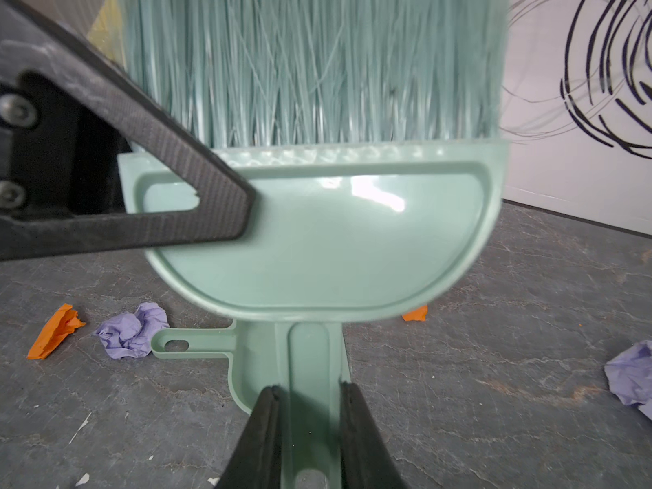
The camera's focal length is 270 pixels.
Question: Where along the depth axis is pixel x=374, y=357, counting from the camera? In mm, please. Answer in JSON.
Answer: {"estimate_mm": 312}

Question: When you look at this picture and think about how far things are from the camera, which would you say is nearer, pixel x=321, y=150 or pixel x=71, y=319? Answer in JSON.
Answer: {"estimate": "pixel x=321, y=150"}

Question: Estimate how far pixel x=374, y=357 lies from pixel x=406, y=304 in the physical scene. In mm, please. Answer in JSON.
Answer: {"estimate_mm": 249}

